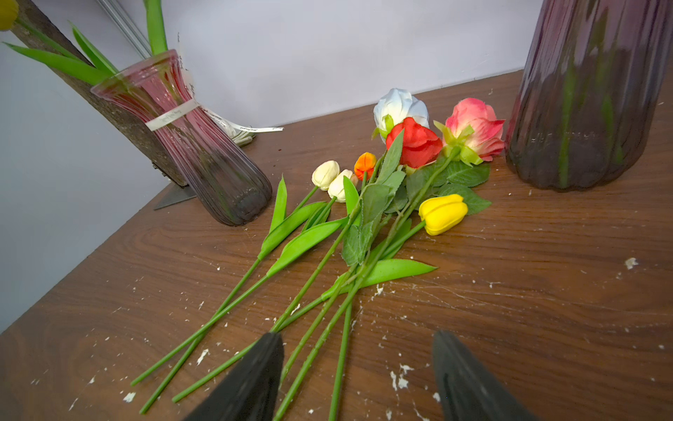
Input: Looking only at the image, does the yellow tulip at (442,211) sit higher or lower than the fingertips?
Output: Higher.
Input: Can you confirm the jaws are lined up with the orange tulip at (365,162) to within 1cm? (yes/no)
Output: No.
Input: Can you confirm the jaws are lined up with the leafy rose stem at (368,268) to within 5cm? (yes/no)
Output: No.
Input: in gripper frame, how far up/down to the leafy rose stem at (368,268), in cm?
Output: Down by 6.2cm.
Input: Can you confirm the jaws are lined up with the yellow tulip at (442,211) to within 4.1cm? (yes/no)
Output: No.
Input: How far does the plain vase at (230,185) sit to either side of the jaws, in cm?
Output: Left by 17.7cm.
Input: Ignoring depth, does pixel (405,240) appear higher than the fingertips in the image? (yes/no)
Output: Yes.
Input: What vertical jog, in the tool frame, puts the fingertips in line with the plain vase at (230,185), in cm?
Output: Down by 3.7cm.
